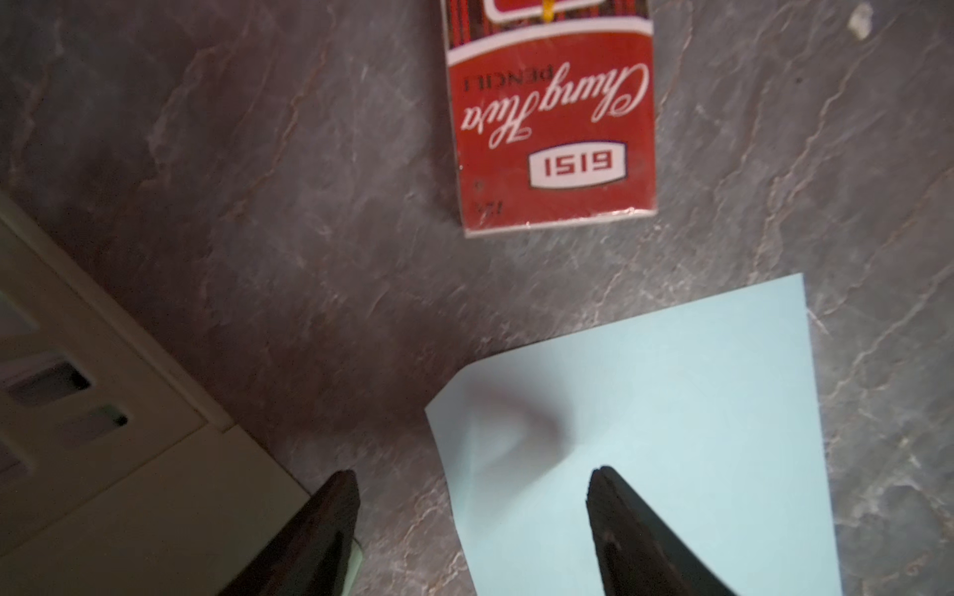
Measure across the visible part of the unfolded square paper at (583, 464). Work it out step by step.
Physical span ≈ 11.9 cm
Opposite edges: (447, 482), (822, 434)
Apparent span = √((822 − 447)² + (482 − 434)²) = 378 px
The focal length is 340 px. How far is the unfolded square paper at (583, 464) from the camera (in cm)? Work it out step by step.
Depth = focal length × physical span / apparent span = 340 × 11.9 / 378 = 10.7 cm
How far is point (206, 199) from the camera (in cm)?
10.3
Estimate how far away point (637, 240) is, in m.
0.097
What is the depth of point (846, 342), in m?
0.098
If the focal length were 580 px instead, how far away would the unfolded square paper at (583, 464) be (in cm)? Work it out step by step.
Depth = focal length × physical span / apparent span = 580 × 11.9 / 378 = 18.3 cm
